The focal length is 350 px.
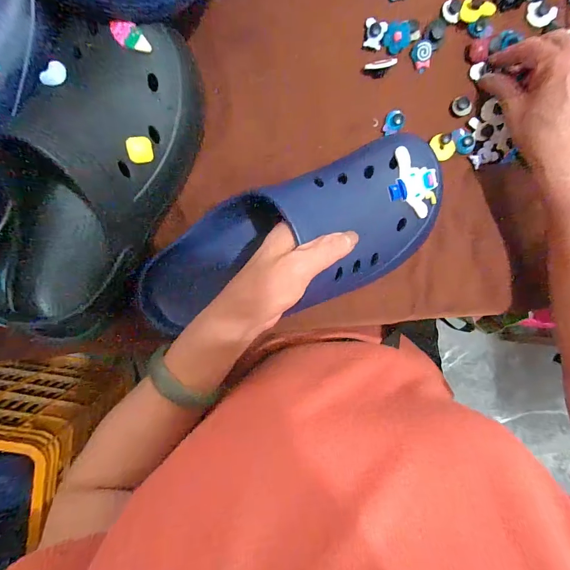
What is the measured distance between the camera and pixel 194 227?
31.0 cm

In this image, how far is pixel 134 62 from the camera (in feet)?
0.893

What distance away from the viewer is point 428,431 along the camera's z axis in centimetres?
21.7

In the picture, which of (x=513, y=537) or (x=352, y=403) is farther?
(x=352, y=403)

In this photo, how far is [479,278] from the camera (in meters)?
0.351

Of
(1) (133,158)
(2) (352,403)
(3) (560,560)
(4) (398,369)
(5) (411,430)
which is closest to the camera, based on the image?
(3) (560,560)

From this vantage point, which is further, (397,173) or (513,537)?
(397,173)

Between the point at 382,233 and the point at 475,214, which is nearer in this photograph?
the point at 382,233

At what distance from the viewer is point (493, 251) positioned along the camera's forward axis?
34.7cm

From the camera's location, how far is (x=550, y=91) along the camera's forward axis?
26.7 centimetres

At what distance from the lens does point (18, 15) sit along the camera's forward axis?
0.874 ft

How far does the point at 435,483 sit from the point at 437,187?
0.220 metres

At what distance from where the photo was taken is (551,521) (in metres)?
0.170

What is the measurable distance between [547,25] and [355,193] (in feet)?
0.897

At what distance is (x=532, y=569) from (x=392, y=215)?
23.2cm

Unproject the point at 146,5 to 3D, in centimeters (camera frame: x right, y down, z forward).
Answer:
(-10.4, -21.2, 27.4)

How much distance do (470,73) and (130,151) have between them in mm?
323

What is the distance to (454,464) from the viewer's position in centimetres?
19.0

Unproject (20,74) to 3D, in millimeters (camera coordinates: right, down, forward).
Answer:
(-194, -155, 271)

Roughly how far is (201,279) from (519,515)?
27.6 centimetres

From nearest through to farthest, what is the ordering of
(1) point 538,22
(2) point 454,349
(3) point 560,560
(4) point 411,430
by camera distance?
1. (3) point 560,560
2. (4) point 411,430
3. (1) point 538,22
4. (2) point 454,349

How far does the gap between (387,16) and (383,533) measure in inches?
16.36

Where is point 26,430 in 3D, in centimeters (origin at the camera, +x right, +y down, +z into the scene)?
(-45.5, 25.9, 63.1)
